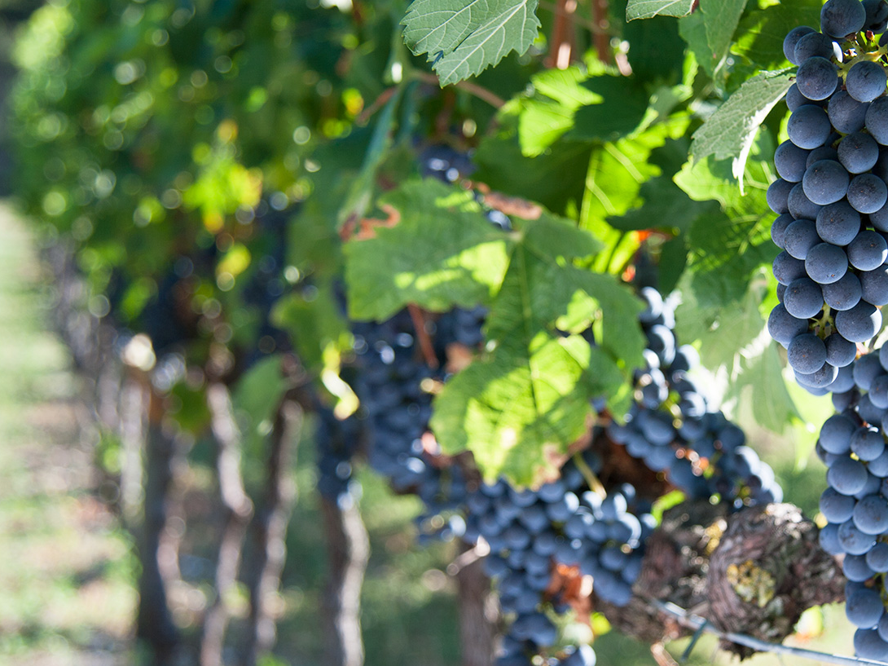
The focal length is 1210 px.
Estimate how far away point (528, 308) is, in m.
0.52
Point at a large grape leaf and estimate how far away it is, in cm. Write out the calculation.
Pixel: (542, 358)
Opposite edges: (490, 478), (594, 238)
Apparent size = sqrt((594 - 490)**2 + (478 - 238)**2) = 262 px
True size ~ 11.1 cm
Distance from the camera = focal length * true size / apparent size = 1210 * 11.1 / 262 = 51.3 cm
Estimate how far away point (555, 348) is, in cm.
51.5
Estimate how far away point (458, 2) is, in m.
0.36
